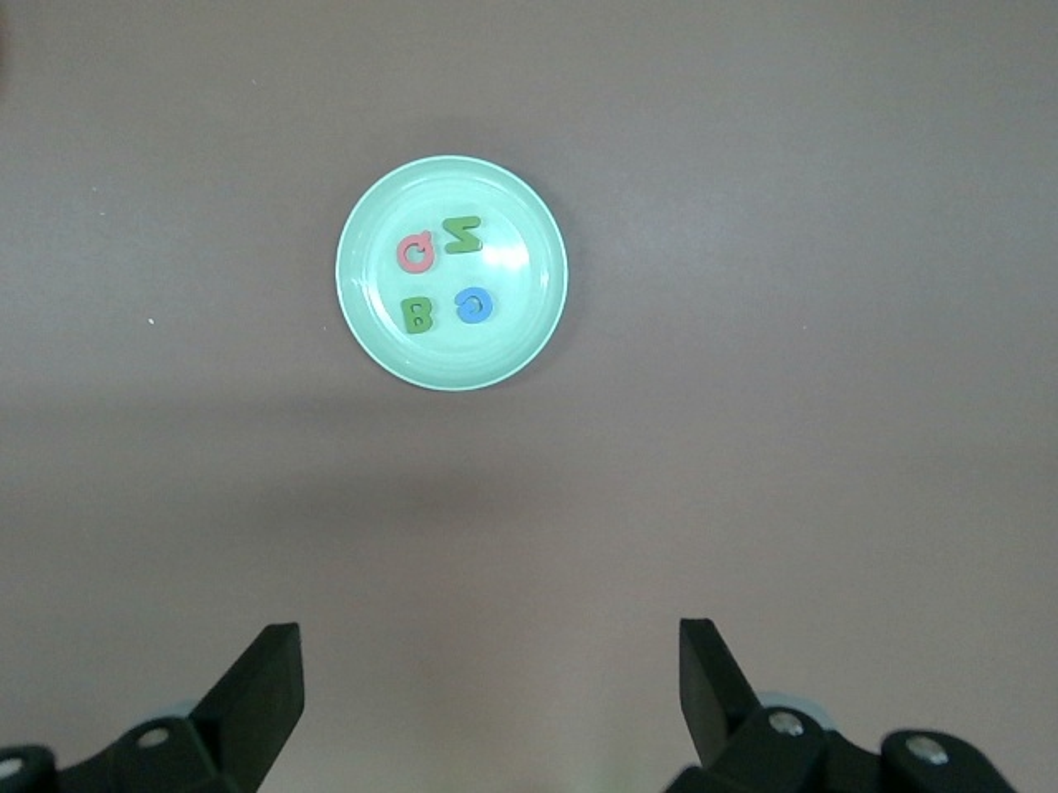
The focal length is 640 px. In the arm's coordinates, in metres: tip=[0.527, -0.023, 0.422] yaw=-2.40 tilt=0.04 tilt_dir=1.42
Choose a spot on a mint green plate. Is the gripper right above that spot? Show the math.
Mint green plate: pixel (450, 248)
Spot straight below the gripper: (530, 399)
Offset right in the image ≈ -0.068 m
Offset up in the image ≈ 0.134 m
Image right, in the arm's axes = (cos(yaw), sin(yaw)) = (cos(-2.40), sin(-2.40)) = (-0.737, -0.675)
Image up, in the arm's axes = (-sin(yaw), cos(yaw)) = (0.675, -0.737)
Move = offset right × image right + offset up × image up = -0.068 × (-0.737, -0.675) + 0.134 × (0.675, -0.737) = (0.141, -0.053) m
New position = tip + move = (0.527, -0.023) + (0.141, -0.053) = (0.668, -0.076) m
Distance to move = √(0.141² + (-0.053)²) = 0.151 m
Lined up (within 0.02 m)? 0.151 ≥ 0.02, so no
